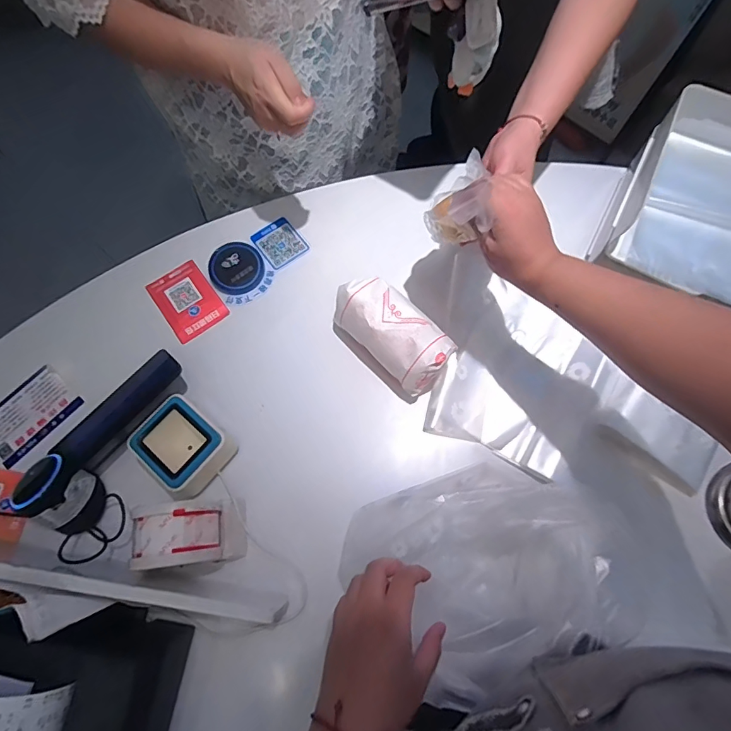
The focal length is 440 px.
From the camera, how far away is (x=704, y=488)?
52.1 centimetres

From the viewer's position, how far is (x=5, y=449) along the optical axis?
0.58 m

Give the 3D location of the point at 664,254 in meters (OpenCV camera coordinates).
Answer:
(0.384, -0.143, 0.567)

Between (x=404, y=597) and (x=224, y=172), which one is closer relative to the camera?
(x=404, y=597)

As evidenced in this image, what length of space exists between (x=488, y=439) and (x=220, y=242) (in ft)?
1.58

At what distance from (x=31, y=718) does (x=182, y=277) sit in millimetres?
511

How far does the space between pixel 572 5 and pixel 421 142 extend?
1.12 meters

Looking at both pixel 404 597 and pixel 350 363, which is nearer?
pixel 404 597

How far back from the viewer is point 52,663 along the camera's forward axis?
0.38 m

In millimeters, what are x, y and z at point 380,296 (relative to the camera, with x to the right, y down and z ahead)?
(19, -87, 553)

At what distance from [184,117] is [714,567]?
90.1 centimetres

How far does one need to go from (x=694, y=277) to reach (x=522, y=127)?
28.9 cm

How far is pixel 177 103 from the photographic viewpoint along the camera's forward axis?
634 mm

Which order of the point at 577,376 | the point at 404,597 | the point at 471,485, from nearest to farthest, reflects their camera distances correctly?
the point at 404,597 < the point at 471,485 < the point at 577,376

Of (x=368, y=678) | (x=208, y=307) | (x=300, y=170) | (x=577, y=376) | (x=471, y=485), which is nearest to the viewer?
(x=368, y=678)

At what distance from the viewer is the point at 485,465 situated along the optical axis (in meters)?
0.56

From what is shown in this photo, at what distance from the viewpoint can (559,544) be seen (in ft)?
1.67

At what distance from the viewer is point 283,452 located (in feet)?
1.90

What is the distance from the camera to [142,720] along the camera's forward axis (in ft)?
1.29

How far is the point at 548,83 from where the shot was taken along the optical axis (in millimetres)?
498

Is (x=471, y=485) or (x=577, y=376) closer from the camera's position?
(x=471, y=485)

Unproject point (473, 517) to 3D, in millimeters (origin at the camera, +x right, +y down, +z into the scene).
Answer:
(104, 147, 426)

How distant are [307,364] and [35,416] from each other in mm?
372
